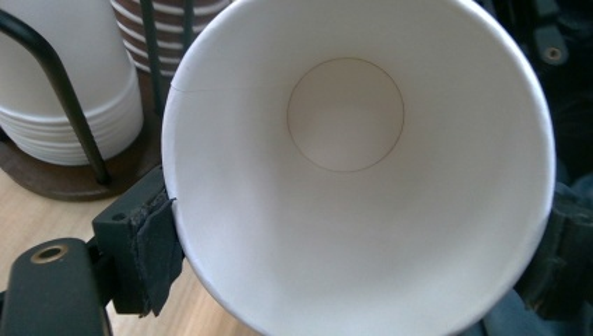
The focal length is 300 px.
Operator: Guess how far the surface at (246, 247) is from the lens. Use inches.
Robot: 3.5 inches
Operator: Measure how far the surface at (151, 129) and the surface at (252, 165) are from each other. Use inches.
Robot: 5.6 inches
Operator: How far away from the viewer does the surface at (130, 81) sit? Use inches.
Robot: 6.9 inches
Operator: Say which is more distant from the camera: the surface at (154, 179) or the surface at (151, 129).
Robot: The surface at (151, 129)
Operator: what depth is the surface at (252, 165) at
Use inches.
Robot: 4.1 inches
Operator: Determine the distance from the surface at (154, 179) to the surface at (246, 247). Use inches.
Robot: 1.3 inches
Operator: Which is further into the scene, the surface at (24, 171) or the surface at (329, 251)?
Robot: The surface at (24, 171)
Operator: What's the spatial distance between the surface at (24, 171) and the surface at (130, 81)? Use inches.
Robot: 3.2 inches
